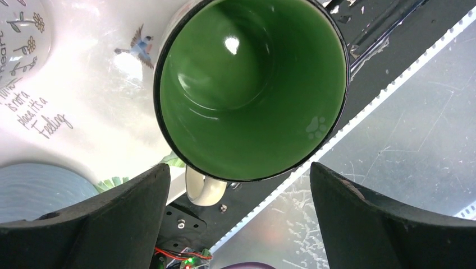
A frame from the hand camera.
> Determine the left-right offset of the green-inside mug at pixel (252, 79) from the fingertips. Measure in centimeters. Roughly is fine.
1 centimeter to the right or so.
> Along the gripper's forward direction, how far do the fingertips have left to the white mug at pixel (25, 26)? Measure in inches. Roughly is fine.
I'd say 2 inches.
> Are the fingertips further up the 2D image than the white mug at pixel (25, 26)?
No.
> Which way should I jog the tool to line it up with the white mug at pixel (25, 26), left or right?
Left, I think.
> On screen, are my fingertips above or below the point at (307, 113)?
In the photo, the fingertips are below the point at (307, 113).
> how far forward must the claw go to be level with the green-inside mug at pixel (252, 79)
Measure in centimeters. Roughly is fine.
About 9 centimeters.
